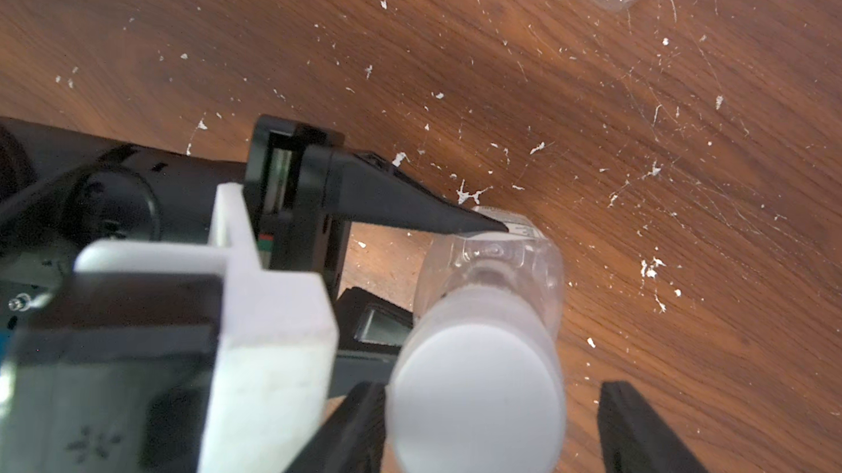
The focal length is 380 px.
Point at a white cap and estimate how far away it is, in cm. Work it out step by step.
Location: (477, 418)
Edges: (387, 399), (564, 399)
Size in the image = 564 − 387 = 177 px
Actual size ≈ 3.7 cm
Distance = focal length × actual size ÷ size in the image = 380 × 3.7 ÷ 177 = 7.9 cm
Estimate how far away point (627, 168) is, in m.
0.296
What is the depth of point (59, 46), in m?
0.309
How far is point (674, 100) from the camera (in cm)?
29.8
